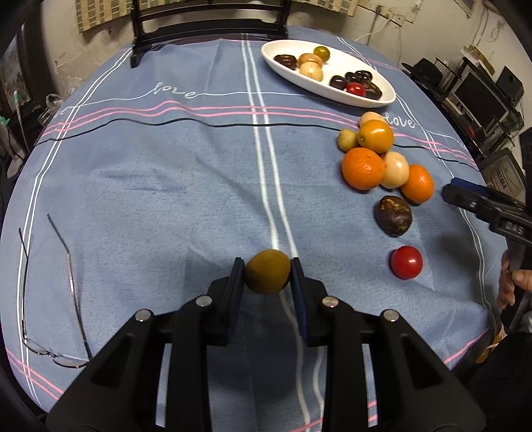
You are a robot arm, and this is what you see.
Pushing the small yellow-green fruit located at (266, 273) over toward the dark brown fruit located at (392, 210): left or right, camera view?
right
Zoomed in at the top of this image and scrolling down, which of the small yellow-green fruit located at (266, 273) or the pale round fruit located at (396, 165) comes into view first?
the pale round fruit
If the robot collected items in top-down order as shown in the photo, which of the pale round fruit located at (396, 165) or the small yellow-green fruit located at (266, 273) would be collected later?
the small yellow-green fruit
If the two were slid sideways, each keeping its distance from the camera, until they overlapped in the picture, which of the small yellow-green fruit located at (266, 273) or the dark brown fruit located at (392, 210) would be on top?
the small yellow-green fruit
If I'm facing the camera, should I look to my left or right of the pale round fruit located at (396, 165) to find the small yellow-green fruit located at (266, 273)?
right
